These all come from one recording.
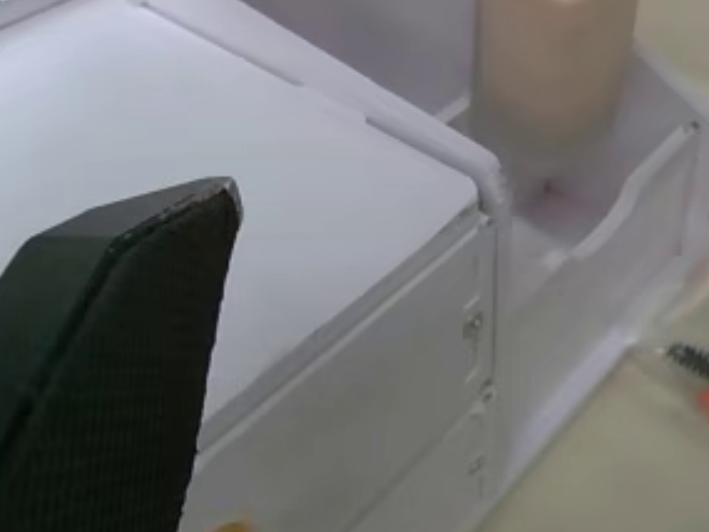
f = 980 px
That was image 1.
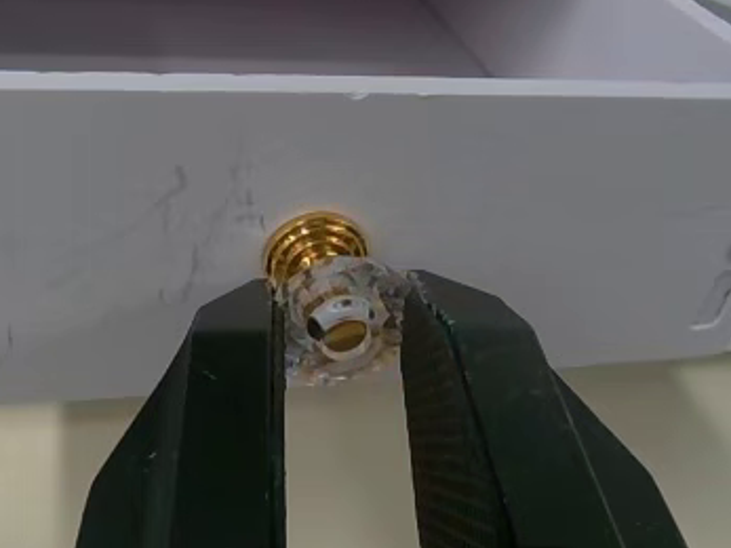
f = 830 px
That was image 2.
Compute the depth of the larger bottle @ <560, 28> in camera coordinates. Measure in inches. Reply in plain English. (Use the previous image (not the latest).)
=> From where the picture was taken, the larger bottle @ <560, 28> is about 9.6 in away.
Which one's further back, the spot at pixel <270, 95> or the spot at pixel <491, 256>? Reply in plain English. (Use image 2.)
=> Checking the spot at pixel <270, 95> against the spot at pixel <491, 256>, the farther from the camera turns out to be the spot at pixel <491, 256>.
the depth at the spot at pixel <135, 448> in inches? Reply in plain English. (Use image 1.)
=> The photo places the spot at pixel <135, 448> at a depth of 3.1 in.
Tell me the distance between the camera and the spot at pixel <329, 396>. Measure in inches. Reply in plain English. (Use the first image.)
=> Relative to the camera, the spot at pixel <329, 396> sits at a depth of 7.0 in.
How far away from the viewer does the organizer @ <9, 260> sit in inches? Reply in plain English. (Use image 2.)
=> Seen from the camera, the organizer @ <9, 260> lies at a depth of 3.8 in.
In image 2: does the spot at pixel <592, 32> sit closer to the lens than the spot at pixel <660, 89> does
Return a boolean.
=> False
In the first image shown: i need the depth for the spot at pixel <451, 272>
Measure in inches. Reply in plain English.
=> Along the camera's viewing axis, the spot at pixel <451, 272> is 7.5 in out.
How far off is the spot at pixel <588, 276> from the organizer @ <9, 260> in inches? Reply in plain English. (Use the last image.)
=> The distance from the organizer @ <9, 260> to the spot at pixel <588, 276> is 3.2 in.
